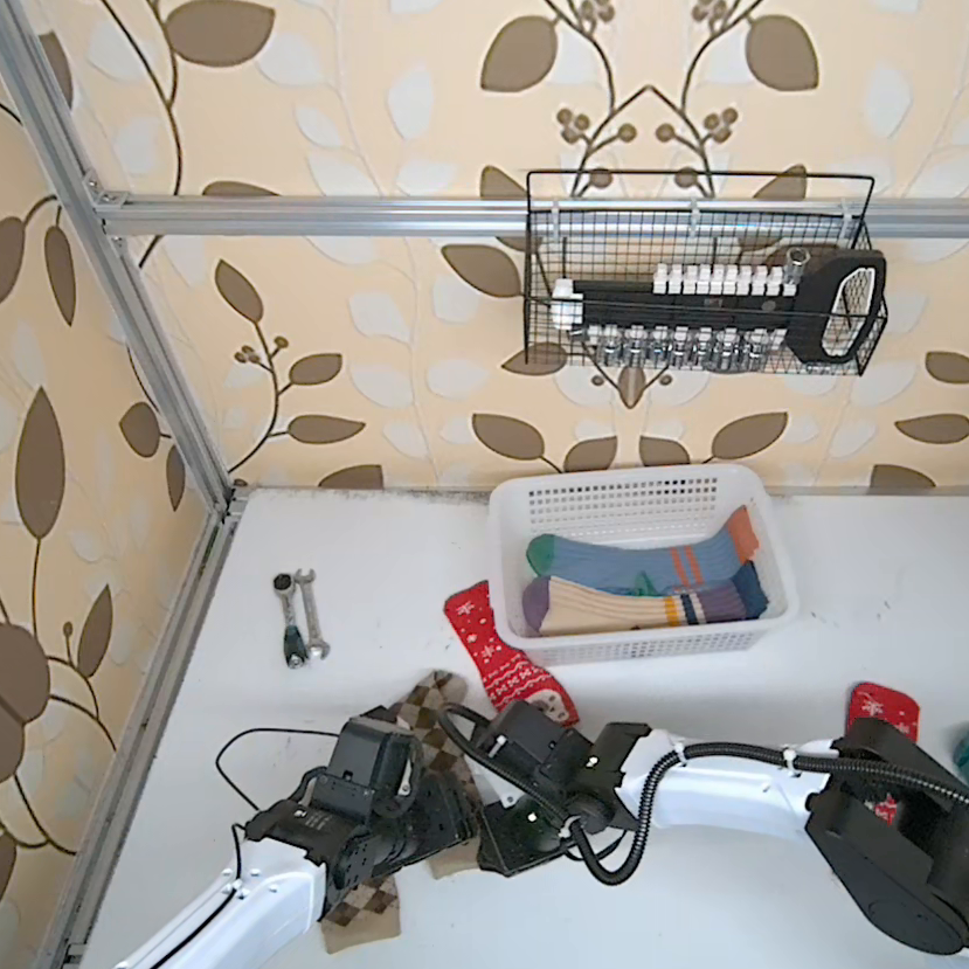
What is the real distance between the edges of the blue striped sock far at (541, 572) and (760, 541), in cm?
28.2
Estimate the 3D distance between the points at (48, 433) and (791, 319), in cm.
77.8
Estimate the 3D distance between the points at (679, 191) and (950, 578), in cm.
60.7
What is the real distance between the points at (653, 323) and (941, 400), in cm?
48.7
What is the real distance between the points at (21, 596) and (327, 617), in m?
0.34
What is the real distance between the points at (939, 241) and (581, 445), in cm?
50.5
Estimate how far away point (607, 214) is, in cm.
91.9
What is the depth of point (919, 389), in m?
1.13
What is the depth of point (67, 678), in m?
0.93
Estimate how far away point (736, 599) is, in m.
1.07
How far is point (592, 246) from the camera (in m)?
0.95
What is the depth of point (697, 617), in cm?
106.3
